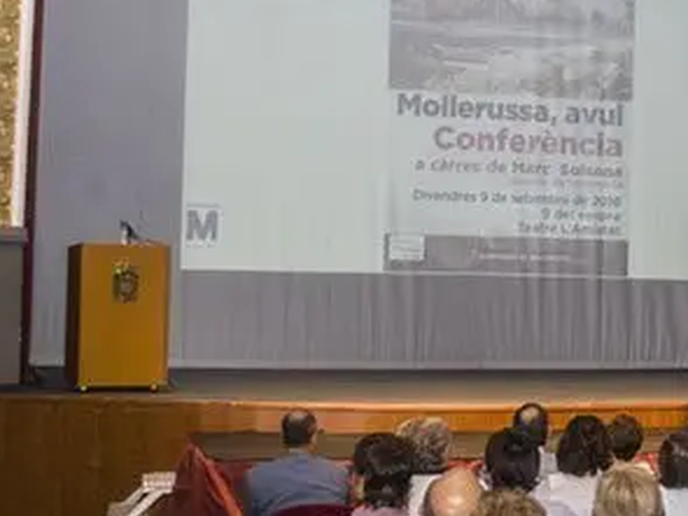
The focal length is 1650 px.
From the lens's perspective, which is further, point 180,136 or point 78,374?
point 180,136

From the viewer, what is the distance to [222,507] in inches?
285

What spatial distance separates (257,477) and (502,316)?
245 inches

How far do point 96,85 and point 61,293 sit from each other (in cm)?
138

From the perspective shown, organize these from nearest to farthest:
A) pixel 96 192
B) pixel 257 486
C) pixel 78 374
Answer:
pixel 257 486, pixel 78 374, pixel 96 192

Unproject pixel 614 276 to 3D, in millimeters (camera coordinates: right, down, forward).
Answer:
(1980, 141, 12025)

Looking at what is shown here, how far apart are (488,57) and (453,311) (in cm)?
182

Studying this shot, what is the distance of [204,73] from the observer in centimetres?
1120

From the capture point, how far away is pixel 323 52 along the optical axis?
1132 cm

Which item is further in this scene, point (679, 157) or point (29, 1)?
point (679, 157)

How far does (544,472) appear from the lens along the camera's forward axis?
5.67 m

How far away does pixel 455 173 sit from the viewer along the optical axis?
11.5m

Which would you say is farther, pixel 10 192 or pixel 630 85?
pixel 630 85

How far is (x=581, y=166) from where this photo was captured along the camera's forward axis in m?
11.7

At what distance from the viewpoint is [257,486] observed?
5.84 meters

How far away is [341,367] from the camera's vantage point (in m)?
11.6

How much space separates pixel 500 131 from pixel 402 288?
1300mm

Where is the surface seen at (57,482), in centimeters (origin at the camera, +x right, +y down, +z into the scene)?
(-141, 111, 852)

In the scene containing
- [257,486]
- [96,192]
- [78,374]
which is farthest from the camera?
[96,192]

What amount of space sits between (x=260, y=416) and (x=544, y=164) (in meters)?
3.82

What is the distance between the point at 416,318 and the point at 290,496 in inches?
239

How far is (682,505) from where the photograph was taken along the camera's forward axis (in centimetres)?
460

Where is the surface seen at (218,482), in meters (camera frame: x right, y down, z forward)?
(-0.54, 0.97, 7.37)
